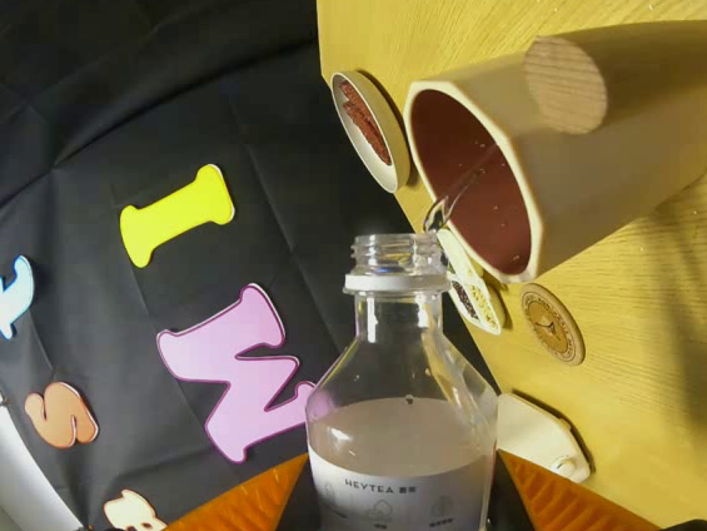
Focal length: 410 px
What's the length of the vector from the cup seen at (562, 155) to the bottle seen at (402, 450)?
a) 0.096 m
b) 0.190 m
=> a)
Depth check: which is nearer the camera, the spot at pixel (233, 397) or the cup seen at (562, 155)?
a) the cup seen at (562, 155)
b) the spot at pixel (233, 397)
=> a)
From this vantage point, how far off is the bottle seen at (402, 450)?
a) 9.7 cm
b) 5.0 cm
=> a)
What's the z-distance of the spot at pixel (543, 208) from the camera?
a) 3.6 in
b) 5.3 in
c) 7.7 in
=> a)
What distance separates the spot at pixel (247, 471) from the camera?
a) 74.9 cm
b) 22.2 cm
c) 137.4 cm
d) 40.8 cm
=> a)
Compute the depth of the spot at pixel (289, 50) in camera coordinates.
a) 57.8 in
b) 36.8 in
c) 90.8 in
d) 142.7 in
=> b)
